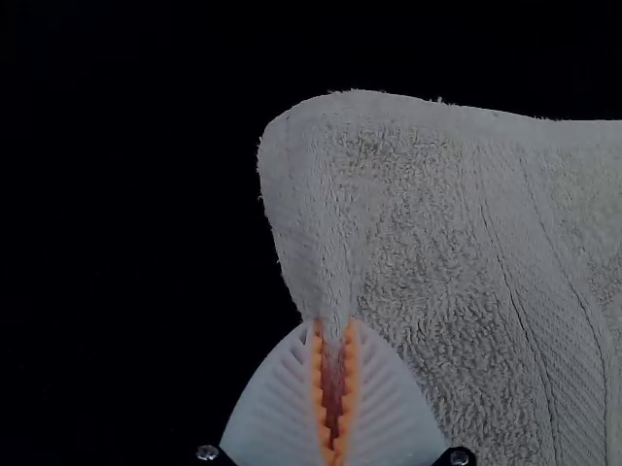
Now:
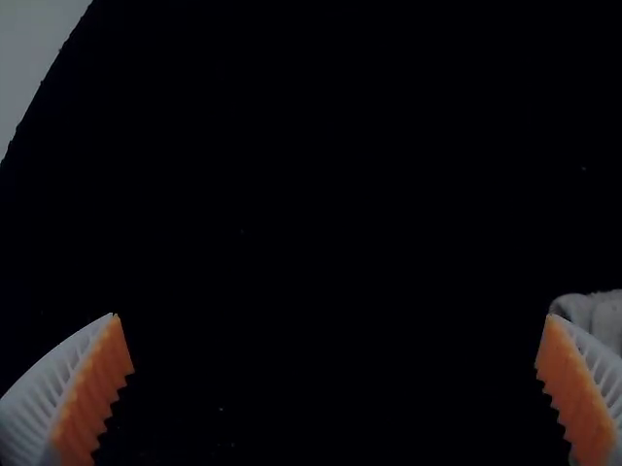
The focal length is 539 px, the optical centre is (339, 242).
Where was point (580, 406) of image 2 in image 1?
on the gripper
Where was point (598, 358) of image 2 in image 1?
on the gripper
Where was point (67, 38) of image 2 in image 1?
out of view
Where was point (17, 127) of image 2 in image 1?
out of view
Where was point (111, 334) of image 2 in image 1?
on the gripper
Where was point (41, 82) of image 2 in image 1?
out of view
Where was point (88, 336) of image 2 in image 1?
on the gripper
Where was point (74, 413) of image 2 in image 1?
on the gripper
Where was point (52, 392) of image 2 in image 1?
on the gripper
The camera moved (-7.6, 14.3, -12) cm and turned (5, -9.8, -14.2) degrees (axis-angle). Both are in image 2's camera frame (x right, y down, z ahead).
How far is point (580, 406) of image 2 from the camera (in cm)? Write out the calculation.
In image 1: it moves with the camera, so can't triangulate
Depth by eye ≈ 9.9 cm
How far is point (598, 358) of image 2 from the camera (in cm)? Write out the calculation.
In image 1: it moves with the camera, so can't triangulate
Depth by eye ≈ 10.4 cm
